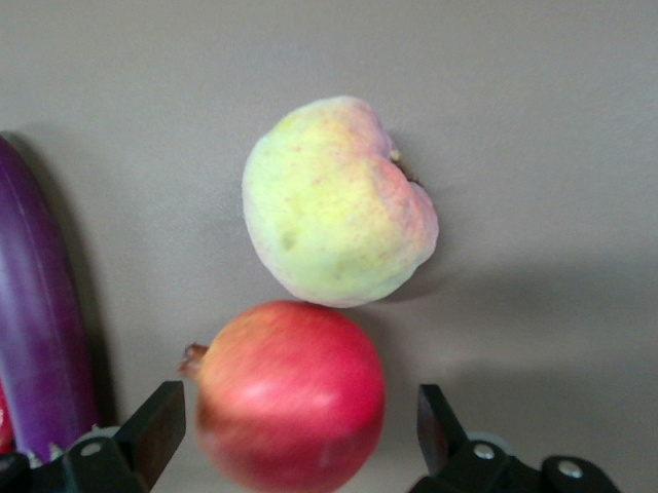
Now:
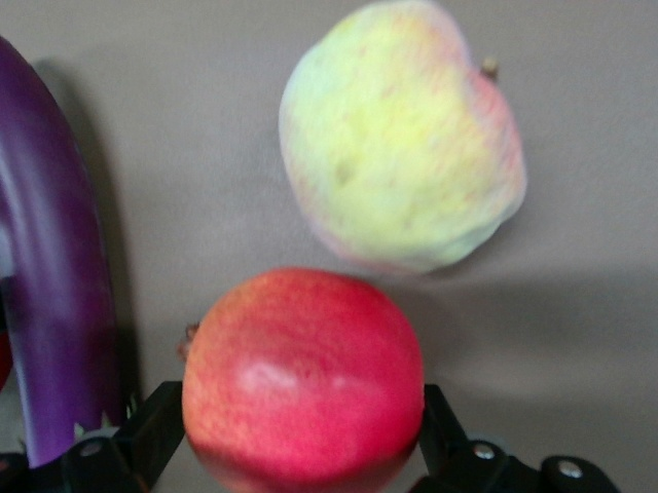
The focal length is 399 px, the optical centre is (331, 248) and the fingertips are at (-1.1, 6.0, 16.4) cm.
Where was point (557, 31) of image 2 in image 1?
[473, 96]
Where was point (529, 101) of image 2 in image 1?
[452, 153]
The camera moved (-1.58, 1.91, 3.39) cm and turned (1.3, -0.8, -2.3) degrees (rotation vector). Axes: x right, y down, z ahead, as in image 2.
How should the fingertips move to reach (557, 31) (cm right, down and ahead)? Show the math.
Match in image 1: (473, 96)
Lens distortion: small
Without the rotation = (473, 96) rotated by (-1.3, 0.8, 2.3) degrees = (484, 111)
Shift in y = 111 - 31 = 80 px
Pixels from centre = 111 - 248 = -137 px
Depth = (focal length * move down - pixels from centre * move ahead) / shift = (399 * 1.91 - (-137) * 3.39) / 80 = (762.09 - (-464.43)) / 80 = 1226.52 / 80 = 15.3 cm
Right of the camera = (x - centre x) * depth / focal length = (557 - 331) * 15.3 / 399 = 8.7 cm
Down from the camera = (y - centre y) * depth / focal length = (31 - 248) * 15.3 / 399 = -8.3 cm
From the fingertips = (right, down, depth) - fingertips = (8.7, -8.3, 15.3) - (-1.1, 6.0, 16.4) = (9.8, -14.3, -1.1) cm
Would the fingertips close on that exact spot? no
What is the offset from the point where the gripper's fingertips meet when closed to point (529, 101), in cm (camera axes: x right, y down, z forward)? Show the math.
Match in image 1: (452, 153)
Lens distortion: small
Without the rotation = (452, 153) rotated by (-1.3, 0.8, 2.3) degrees = (461, 167)
Shift in x = 461 - 529 = -68 px
Pixels from centre = 461 - 331 = 130 px
Depth = (focal length * move right - pixels from centre * move ahead) / shift = (399 * (-1.58) - 130 * 3.39) / (-68) = (-630.42 - 440.7) / (-68) = -1071.12 / (-68) = 15.8 cm
Right of the camera ~ 8.0 cm
Down from the camera ~ -5.9 cm
From the fingertips = (right, down, depth) - fingertips = (8.0, -5.9, 15.8) - (-1.1, 6.0, 16.4) = (9.1, -11.9, -0.6) cm
Would the fingertips close on that exact spot? no
